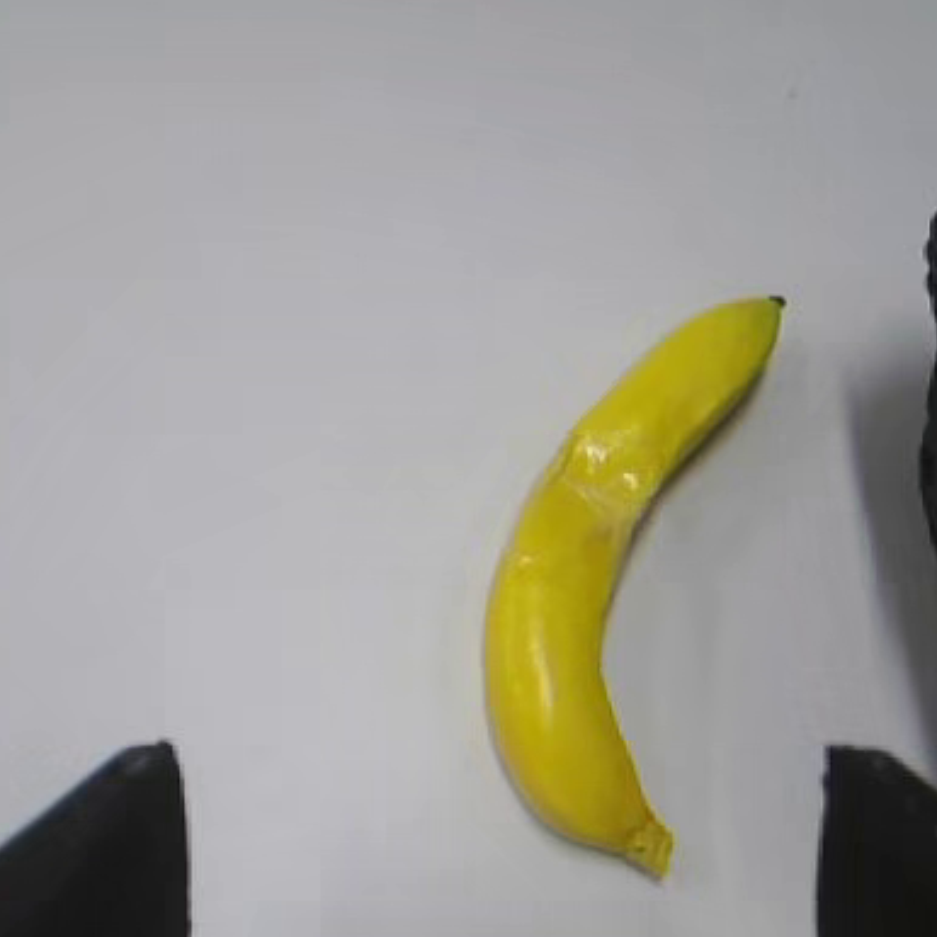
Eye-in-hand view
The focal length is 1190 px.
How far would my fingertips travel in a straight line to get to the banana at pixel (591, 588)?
About 23 centimetres.

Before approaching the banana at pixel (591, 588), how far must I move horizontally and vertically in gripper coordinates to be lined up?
3 centimetres right / 7 centimetres down.

